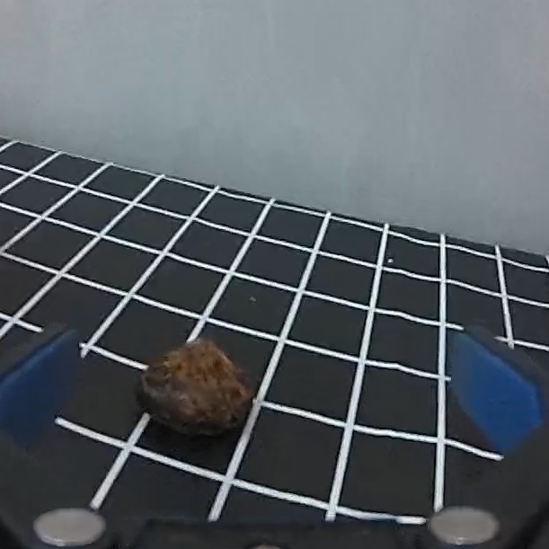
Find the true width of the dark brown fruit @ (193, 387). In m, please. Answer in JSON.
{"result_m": 0.039}
